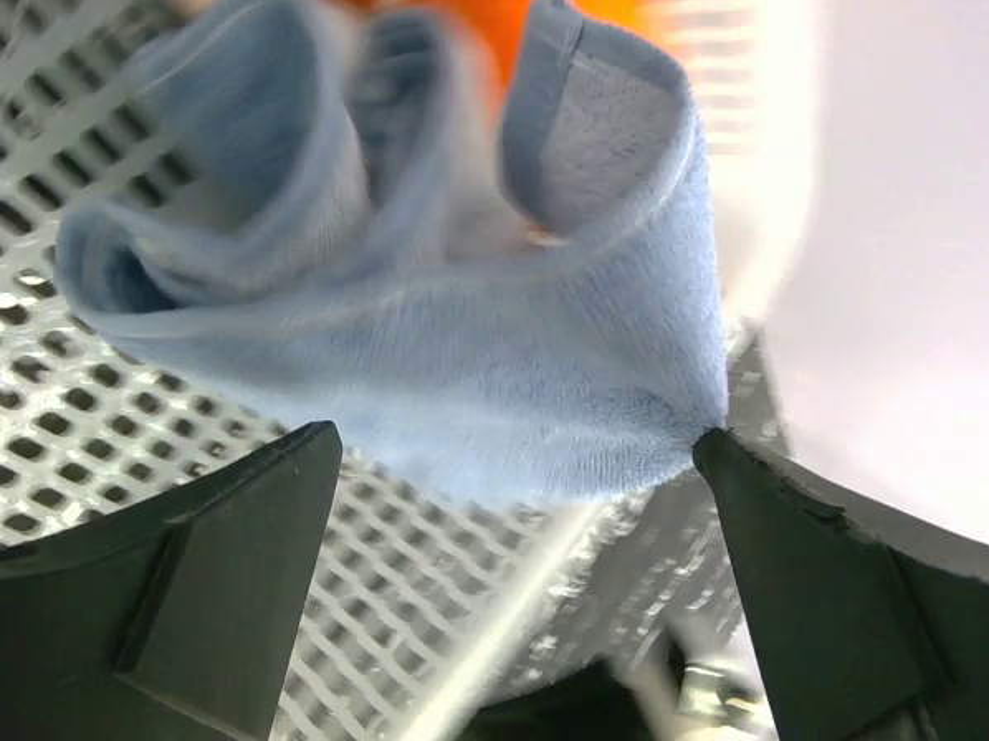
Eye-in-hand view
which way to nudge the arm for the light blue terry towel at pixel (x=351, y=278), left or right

left

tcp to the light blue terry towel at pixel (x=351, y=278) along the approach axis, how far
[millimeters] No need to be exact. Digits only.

18

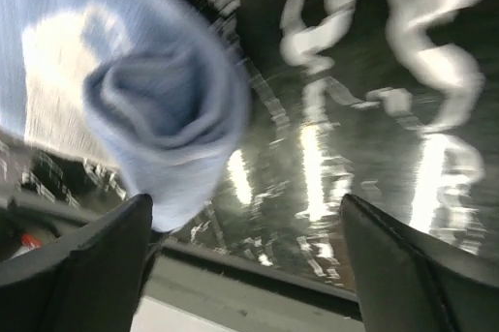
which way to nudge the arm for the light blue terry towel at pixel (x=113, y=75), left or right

left

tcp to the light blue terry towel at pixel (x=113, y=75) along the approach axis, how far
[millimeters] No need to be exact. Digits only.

29

